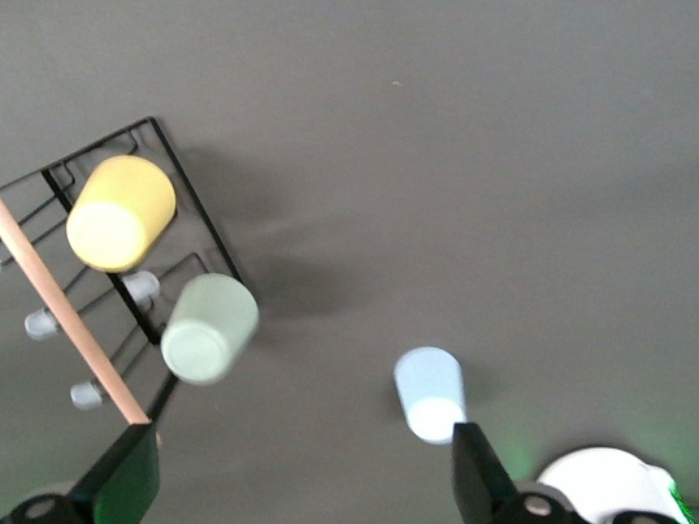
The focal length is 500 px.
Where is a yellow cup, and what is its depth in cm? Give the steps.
Position in the image: (124, 208)
Edges: (83, 187), (155, 238)
Size in pixels = √((155 − 83)² + (238 − 187)²) = 88 px
Physical size ≈ 6.4 cm
Distance from the camera = focal length × physical size ÷ size in pixels = 500 × 6.4 ÷ 88 = 36.4 cm
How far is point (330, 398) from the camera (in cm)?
62.1
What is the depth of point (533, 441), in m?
0.64
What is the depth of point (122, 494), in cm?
12.8
